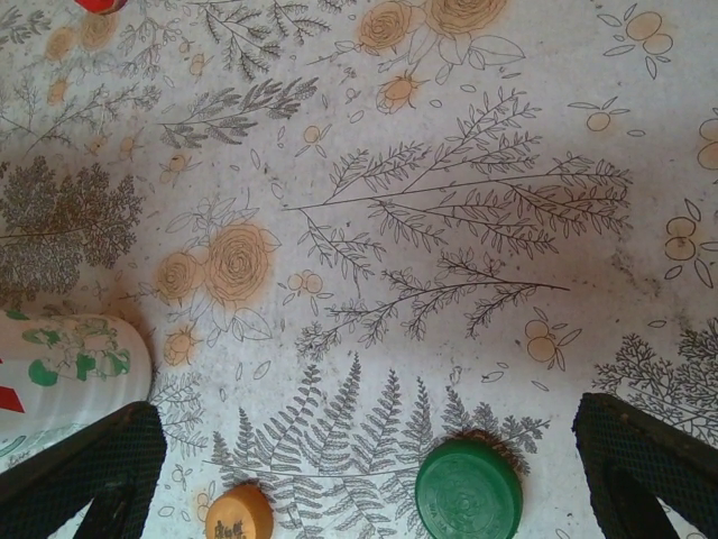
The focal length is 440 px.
Does nudging the green cap near (467, 493) toward the right edge of the picture mean closing in on the white bottle near (71, 370) sideways? -> no
If the aim is to nudge the white bottle near (71, 370) so it ends up nearer the orange cap near (242, 511), should the gripper contact the white bottle near (71, 370) on its right or left side from the camera's perspective? -> left
A scanner reads this picture one horizontal line at a time, beginning with the bottom line. Which of the white bottle near (71, 370) or the green cap near (467, 493) does it reach first? -> the green cap
If a tool sweeps the green cap near (467, 493) leftward in the camera image, does the green cap near (467, 493) get closer to the orange cap near (242, 511)? -> yes
If a loop walks image rows from top to bottom, which of the white bottle near (71, 370) or the green cap near (467, 493) does it hit last? -> the green cap
